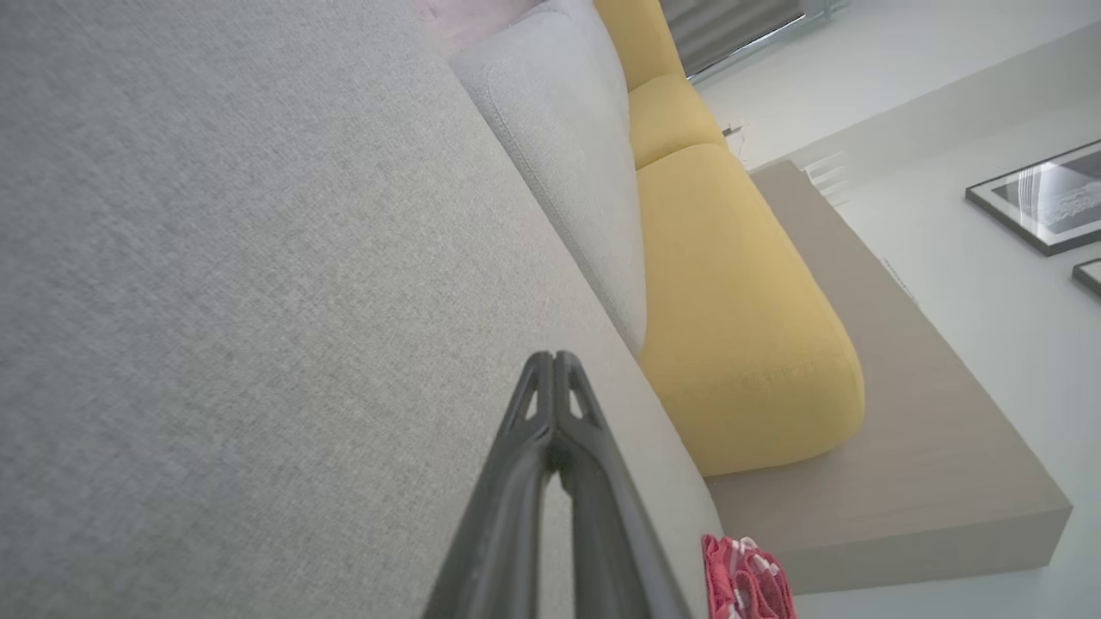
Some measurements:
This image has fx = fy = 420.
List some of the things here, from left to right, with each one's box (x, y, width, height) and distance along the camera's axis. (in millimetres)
- gray sofa: [0, 0, 721, 619]; 153 mm
- gray cushion: [452, 9, 194, 345]; 657 mm
- yellow sofa cushion: [594, 0, 91, 90]; 2387 mm
- yellow sofa cushion: [629, 74, 97, 95]; 1840 mm
- yellow sofa cushion: [638, 144, 226, 331]; 737 mm
- red patterned cloth: [702, 535, 95, 84]; 483 mm

